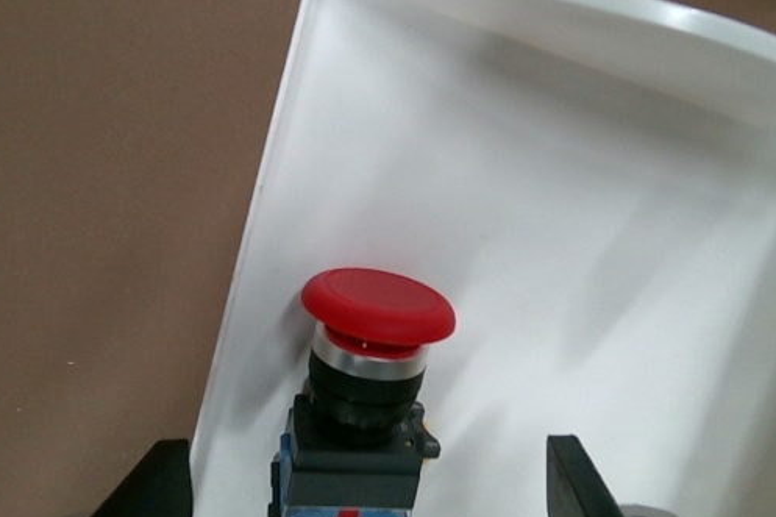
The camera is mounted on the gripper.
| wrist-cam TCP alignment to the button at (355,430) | Left: 0.2cm, up: 1.3cm. |
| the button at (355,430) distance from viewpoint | 14.5cm. |
